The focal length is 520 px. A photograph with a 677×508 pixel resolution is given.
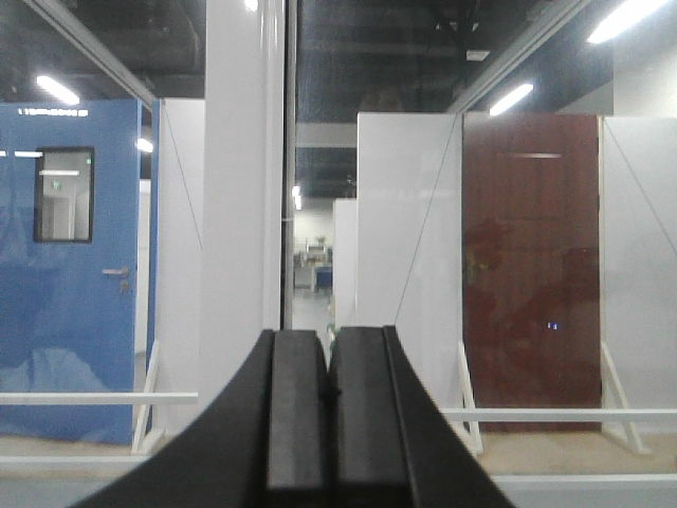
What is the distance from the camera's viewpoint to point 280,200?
477 millimetres

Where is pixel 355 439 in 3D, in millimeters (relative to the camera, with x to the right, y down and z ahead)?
(4, 31, 79)

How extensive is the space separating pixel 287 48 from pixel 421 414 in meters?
0.469

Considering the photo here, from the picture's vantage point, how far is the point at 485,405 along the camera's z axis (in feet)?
1.702

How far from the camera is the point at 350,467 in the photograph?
0.243 feet

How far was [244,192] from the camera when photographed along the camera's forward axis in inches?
18.44

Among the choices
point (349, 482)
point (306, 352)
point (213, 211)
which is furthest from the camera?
point (213, 211)

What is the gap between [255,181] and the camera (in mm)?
470

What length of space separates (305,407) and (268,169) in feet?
1.305

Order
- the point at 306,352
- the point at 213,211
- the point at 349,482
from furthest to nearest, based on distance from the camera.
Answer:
the point at 213,211 → the point at 306,352 → the point at 349,482

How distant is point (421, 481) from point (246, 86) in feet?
1.437

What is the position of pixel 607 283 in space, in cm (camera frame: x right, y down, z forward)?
(28.0, 5.3, 53.6)

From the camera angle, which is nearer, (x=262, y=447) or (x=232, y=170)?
(x=262, y=447)

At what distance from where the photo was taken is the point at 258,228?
46.8 cm

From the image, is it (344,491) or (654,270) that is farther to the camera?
(654,270)

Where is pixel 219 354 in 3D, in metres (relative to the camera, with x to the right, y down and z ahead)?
(-0.097, 0.109, 0.461)

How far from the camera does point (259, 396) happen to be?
89 millimetres

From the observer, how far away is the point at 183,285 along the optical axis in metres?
0.528

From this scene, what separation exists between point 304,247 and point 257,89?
15.1 centimetres

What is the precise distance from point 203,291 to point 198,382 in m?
0.078

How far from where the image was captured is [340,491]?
0.073 meters

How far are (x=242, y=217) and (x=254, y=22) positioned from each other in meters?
0.174

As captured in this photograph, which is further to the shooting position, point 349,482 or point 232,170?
point 232,170
